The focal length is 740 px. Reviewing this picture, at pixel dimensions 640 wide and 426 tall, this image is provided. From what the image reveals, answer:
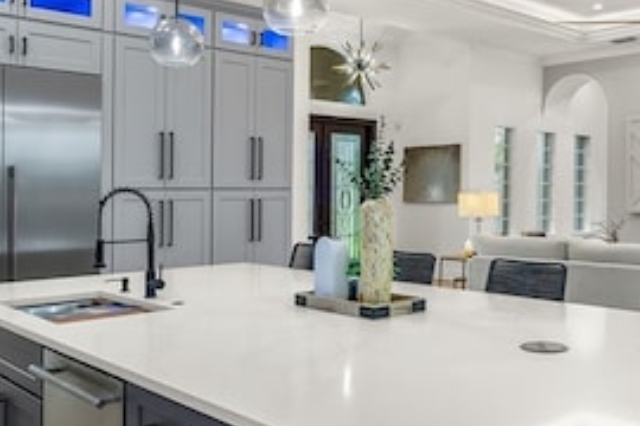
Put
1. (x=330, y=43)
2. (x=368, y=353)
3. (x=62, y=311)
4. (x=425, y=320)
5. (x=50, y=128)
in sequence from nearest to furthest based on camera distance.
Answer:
1. (x=368, y=353)
2. (x=425, y=320)
3. (x=62, y=311)
4. (x=50, y=128)
5. (x=330, y=43)

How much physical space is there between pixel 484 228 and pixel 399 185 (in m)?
1.30

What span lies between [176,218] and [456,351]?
11.4 feet

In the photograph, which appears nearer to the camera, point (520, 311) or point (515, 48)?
point (520, 311)

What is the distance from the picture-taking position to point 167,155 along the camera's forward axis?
5065 mm

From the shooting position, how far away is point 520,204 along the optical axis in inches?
385

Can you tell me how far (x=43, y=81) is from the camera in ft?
14.8

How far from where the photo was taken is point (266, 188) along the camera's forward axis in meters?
5.63

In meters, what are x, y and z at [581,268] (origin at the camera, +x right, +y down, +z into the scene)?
(1.95, 0.41, 5.34)

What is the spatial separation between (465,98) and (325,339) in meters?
7.42

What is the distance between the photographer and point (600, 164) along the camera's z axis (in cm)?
1119

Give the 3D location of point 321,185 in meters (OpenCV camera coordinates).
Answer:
(0.05, -0.34, 9.25)

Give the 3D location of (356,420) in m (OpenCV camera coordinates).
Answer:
(0.07, 0.38, 1.36)

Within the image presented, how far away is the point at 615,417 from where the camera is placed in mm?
1332

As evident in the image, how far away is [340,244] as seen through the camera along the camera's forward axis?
2.67 metres

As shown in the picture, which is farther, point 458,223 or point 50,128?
point 458,223

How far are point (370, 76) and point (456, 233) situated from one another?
227 cm

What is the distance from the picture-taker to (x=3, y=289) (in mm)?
3282

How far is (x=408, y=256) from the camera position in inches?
137

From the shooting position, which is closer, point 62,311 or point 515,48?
point 62,311

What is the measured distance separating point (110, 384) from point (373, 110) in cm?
799

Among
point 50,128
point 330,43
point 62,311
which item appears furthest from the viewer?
point 330,43

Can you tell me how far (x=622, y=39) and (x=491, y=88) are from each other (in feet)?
5.79
